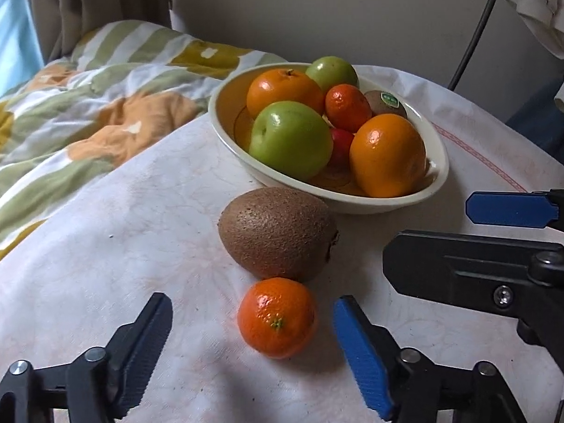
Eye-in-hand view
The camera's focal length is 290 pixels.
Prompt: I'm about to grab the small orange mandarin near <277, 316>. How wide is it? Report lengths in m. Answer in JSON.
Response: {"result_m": 0.034}

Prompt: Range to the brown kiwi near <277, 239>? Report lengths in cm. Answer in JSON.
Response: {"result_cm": 13.1}

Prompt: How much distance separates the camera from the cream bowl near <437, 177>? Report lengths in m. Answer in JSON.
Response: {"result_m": 0.172}

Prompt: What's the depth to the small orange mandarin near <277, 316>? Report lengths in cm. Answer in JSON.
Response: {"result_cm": 11.2}

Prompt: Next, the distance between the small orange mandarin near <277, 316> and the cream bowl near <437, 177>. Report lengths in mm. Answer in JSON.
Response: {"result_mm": 153}

